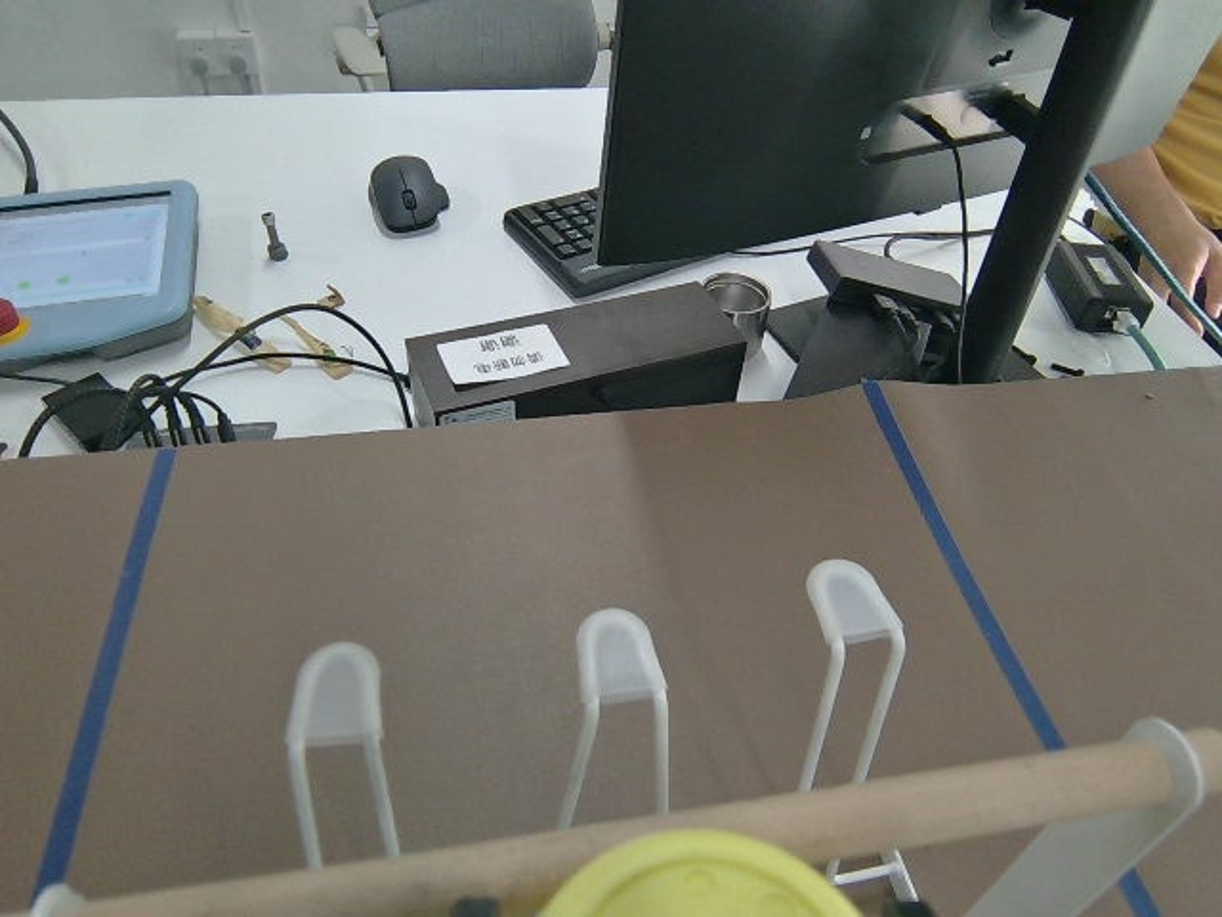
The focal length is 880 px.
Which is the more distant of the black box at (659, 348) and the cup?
The cup
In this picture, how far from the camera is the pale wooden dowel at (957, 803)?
17.4 cm
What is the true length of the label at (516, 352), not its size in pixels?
8.0 cm
